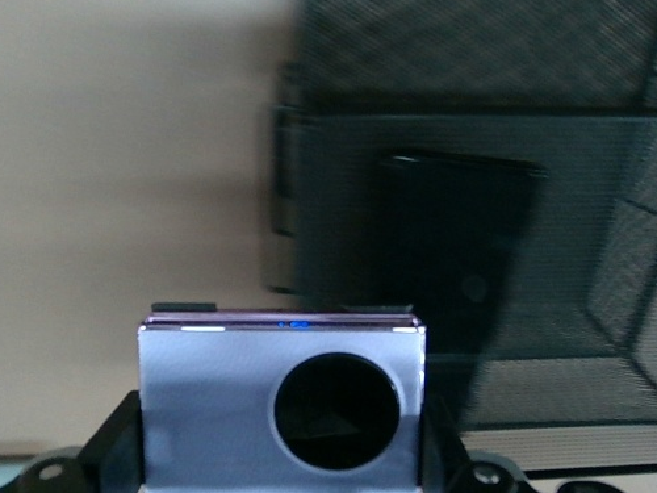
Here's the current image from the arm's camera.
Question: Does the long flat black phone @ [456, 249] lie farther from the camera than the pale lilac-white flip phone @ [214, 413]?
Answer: yes

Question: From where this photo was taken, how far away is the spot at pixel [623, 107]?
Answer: roughly 35.4 centimetres

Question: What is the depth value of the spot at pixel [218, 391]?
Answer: roughly 14.1 centimetres

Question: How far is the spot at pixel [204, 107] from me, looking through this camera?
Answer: roughly 33.0 centimetres

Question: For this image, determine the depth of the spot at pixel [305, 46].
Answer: roughly 30.9 centimetres

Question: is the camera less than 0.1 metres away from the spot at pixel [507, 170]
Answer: no

